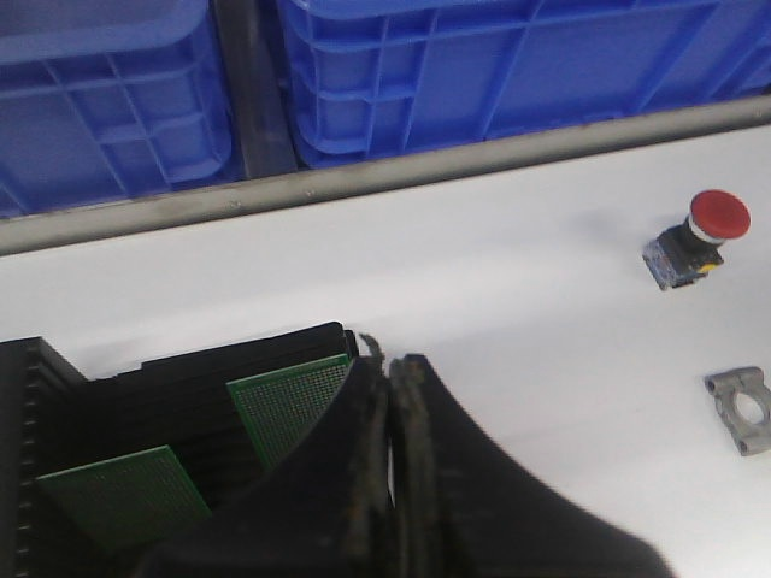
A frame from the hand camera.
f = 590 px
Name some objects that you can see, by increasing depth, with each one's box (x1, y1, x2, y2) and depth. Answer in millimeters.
- green circuit board: [36, 446, 211, 553]; 292 mm
- green circuit board: [228, 354, 351, 470]; 302 mm
- blue plastic bin: [0, 0, 231, 217]; 326 mm
- blue plastic bin: [277, 0, 771, 166]; 372 mm
- gray metal bracket: [705, 367, 771, 455]; 381 mm

